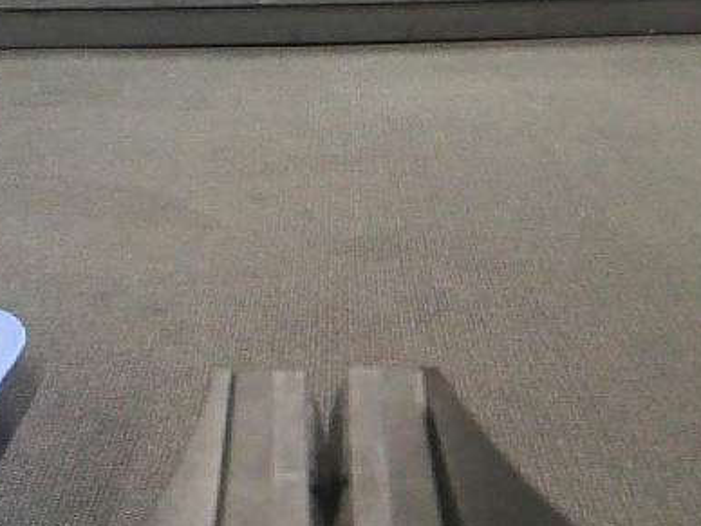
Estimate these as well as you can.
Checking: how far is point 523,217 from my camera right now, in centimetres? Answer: 52.5
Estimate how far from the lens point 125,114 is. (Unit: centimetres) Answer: 70.5
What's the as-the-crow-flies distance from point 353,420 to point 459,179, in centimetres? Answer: 48.5
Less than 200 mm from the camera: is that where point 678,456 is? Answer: Nope
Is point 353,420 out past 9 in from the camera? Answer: Nope
